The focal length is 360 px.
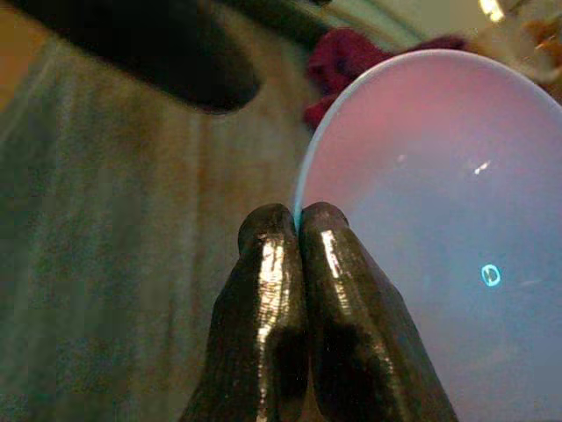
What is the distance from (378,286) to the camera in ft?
0.21

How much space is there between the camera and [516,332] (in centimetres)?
14.2

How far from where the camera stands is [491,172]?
5.81 inches

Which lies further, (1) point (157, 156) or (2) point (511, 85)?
(1) point (157, 156)

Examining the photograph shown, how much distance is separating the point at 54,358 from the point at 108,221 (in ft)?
0.16

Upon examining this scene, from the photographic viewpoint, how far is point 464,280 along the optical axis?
151 millimetres

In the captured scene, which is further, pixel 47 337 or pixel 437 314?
pixel 437 314

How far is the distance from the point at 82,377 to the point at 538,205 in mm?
183

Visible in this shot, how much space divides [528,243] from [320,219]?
0.12 metres

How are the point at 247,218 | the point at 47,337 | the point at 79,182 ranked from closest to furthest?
the point at 247,218
the point at 47,337
the point at 79,182

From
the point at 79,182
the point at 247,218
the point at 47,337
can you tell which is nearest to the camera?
the point at 247,218

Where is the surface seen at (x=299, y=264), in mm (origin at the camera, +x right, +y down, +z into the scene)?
(4, 11, 70)

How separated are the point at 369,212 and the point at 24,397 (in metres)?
0.13

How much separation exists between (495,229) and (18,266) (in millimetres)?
184

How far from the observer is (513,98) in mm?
128

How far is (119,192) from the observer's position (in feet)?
0.48

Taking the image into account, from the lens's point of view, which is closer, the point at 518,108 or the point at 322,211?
the point at 322,211

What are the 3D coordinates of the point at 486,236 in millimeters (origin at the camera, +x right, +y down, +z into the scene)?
(90, 13, 152)

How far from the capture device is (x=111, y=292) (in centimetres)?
12.8

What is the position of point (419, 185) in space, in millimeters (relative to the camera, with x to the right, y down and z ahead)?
(58, -9, 147)

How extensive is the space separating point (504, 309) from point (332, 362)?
12.2cm

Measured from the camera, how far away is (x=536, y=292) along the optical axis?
5.70 inches

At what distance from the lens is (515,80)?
4.89 inches
